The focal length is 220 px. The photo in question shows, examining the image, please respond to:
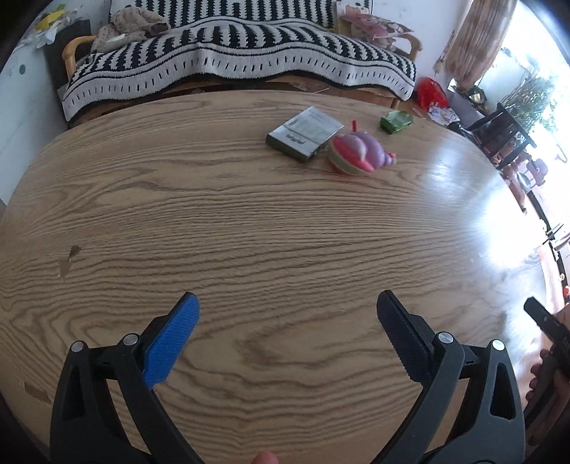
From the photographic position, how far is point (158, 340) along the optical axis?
0.219 ft

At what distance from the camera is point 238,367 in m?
0.132

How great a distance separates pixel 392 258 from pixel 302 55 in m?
0.849

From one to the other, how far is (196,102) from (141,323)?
319 mm

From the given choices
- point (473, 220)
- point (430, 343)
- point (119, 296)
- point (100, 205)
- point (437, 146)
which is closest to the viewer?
point (430, 343)

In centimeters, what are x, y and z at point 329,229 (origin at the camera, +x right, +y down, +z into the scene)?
(4.0, -0.2, 20.2)

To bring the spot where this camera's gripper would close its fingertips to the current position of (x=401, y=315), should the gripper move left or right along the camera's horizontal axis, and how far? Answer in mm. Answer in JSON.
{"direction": "right", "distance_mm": 52}

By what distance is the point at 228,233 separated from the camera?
185 millimetres

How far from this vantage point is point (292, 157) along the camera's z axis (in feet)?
0.795

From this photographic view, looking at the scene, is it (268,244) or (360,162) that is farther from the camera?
(360,162)

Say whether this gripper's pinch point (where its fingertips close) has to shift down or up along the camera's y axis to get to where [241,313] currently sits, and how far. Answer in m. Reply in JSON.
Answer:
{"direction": "down", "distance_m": 0.026}

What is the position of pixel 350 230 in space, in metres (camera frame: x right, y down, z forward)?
(0.061, -0.001, 0.205)

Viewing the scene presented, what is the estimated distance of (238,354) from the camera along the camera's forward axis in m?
0.137

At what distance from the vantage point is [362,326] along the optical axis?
16.0 cm

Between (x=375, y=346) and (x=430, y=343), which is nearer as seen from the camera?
(x=430, y=343)

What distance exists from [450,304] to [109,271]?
339mm

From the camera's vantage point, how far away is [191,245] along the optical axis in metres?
0.174

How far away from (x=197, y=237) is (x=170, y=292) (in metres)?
0.053

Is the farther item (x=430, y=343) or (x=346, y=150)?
(x=346, y=150)

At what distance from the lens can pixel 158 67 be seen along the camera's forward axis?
0.522 m

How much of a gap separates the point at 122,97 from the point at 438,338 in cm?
101.1

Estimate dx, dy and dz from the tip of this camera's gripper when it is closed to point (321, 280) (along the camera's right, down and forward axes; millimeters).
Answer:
(30, 5, 45)

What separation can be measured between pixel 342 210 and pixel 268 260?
0.306 feet

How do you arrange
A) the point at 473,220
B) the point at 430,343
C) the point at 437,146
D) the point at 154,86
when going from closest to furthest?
1. the point at 430,343
2. the point at 473,220
3. the point at 437,146
4. the point at 154,86

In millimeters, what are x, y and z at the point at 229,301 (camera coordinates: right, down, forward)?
(-43, 53, 156)

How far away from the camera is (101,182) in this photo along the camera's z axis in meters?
0.191

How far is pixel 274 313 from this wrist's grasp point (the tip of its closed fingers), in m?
0.038
